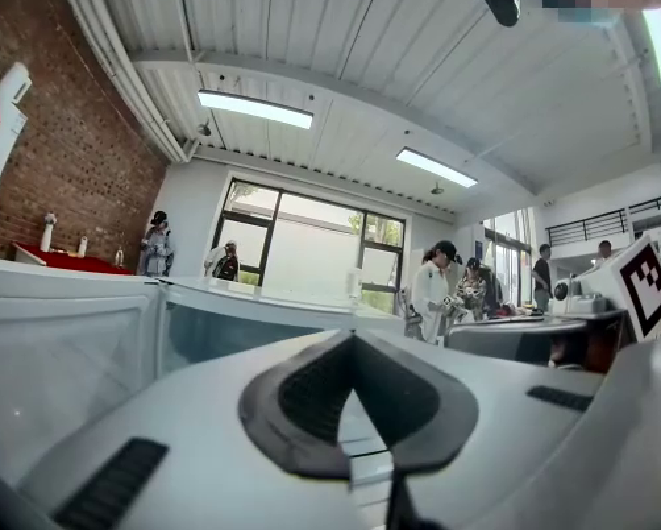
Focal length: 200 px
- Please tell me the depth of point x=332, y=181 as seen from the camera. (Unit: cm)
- 301.8 centimeters
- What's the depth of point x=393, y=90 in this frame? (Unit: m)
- 1.301 meters
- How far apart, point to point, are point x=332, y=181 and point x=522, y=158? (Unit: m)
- 2.804 meters
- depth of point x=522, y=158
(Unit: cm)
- 163.2 centimeters
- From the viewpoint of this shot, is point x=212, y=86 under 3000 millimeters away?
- yes
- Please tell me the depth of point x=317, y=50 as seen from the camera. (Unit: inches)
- 40.5 inches
